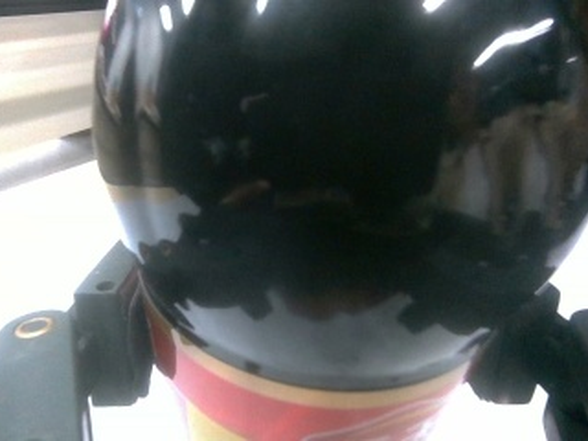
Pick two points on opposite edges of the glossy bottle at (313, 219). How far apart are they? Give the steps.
True size ≈ 6.7 cm
Endpoints: (122, 219), (585, 219)
Size in the image = 585 - 122 = 463 px
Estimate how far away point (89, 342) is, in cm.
7.2
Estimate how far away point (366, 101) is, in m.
0.044
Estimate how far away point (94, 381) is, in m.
0.075
